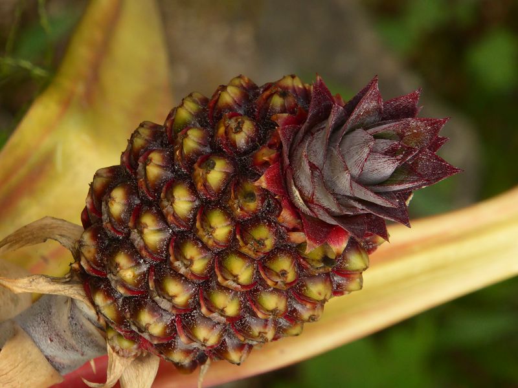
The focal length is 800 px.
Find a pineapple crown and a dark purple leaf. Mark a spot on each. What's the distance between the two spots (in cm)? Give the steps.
Pineapple crown: at (353, 161), depth ≈ 25.5 cm
Dark purple leaf: at (401, 107), depth ≈ 26.8 cm
Offset across the image ≈ 2.6 cm
Depth offset = 26.8 - 25.5 = 1.3 cm
Total distance = √(offset across the image² + depth offset²) = √(2.6² + 1.3²) = 2.9 cm
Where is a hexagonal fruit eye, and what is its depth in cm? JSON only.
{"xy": [179, 203], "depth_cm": 26.8}
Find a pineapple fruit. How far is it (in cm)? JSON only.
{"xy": [248, 215], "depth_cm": 26.5}
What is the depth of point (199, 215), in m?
0.267
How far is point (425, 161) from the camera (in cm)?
26.1
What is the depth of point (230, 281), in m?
0.268
